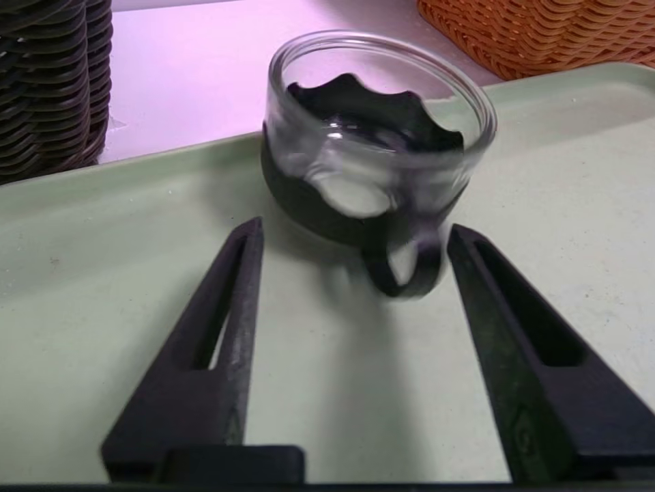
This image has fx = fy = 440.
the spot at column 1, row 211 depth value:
15 centimeters
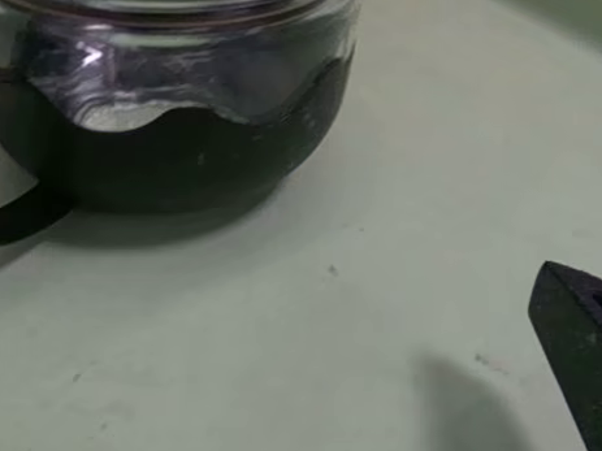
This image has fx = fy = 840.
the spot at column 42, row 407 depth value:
13 centimeters
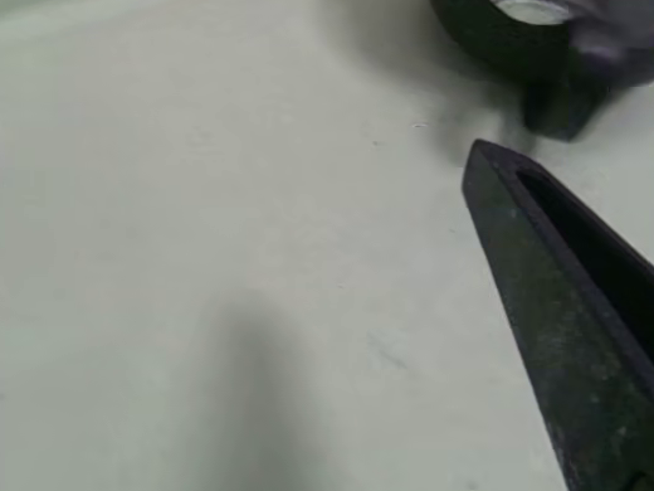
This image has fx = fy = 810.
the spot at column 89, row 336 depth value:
17 centimeters
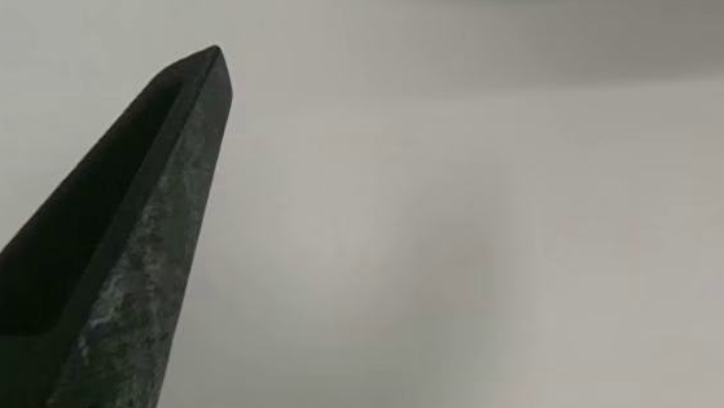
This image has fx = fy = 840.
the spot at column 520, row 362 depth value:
27 centimeters
